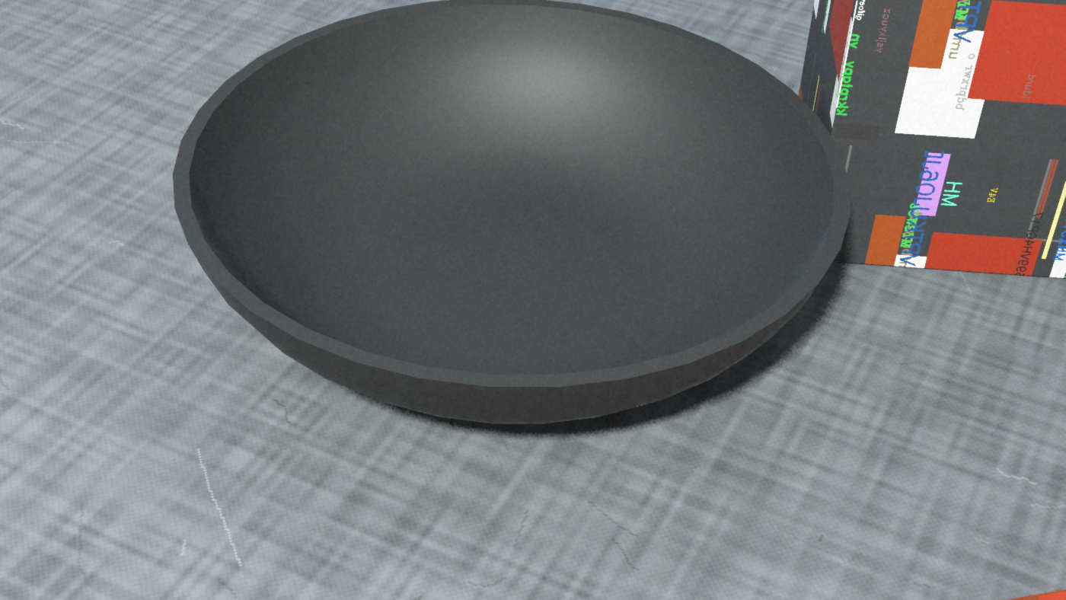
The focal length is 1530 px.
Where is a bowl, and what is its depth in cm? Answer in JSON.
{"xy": [511, 206], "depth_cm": 33.2}
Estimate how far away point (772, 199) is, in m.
0.313
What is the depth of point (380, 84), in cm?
33.9
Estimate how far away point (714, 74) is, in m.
0.331
